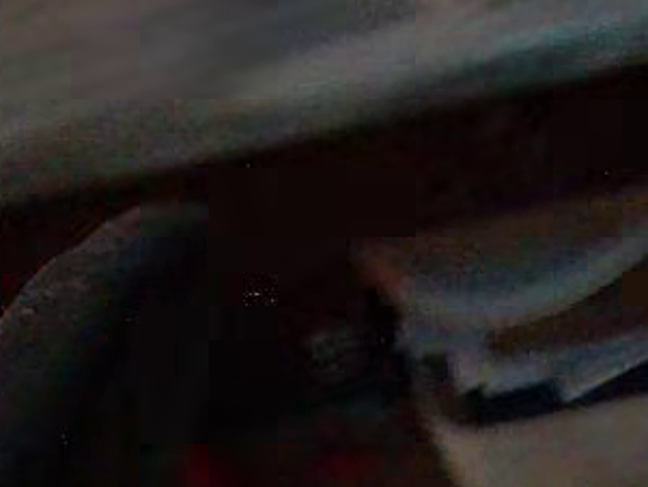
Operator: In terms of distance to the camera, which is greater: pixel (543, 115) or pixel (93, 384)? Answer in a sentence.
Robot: Measured from the camera, the farther of pixel (543, 115) and pixel (93, 384) is pixel (543, 115).
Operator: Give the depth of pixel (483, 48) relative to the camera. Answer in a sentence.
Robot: In this image, the depth of pixel (483, 48) is roughly 230 millimetres.
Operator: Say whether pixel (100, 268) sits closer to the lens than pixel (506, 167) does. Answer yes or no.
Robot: yes
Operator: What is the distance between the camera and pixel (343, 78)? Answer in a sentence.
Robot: Pixel (343, 78) lies at roughly 237 millimetres from the camera.
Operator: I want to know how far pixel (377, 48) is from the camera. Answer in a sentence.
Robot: In this image, the depth of pixel (377, 48) is roughly 241 millimetres.
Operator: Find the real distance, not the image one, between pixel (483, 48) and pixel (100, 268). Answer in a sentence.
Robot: The Euclidean distance from pixel (483, 48) to pixel (100, 268) measures 171 millimetres.
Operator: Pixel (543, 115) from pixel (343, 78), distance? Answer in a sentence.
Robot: The distance from pixel (543, 115) to pixel (343, 78) is 57 millimetres.
